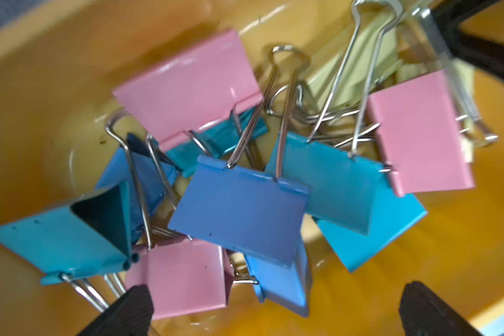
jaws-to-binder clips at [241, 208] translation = Left 0.01m, up 0.02m, forward 0.02m.
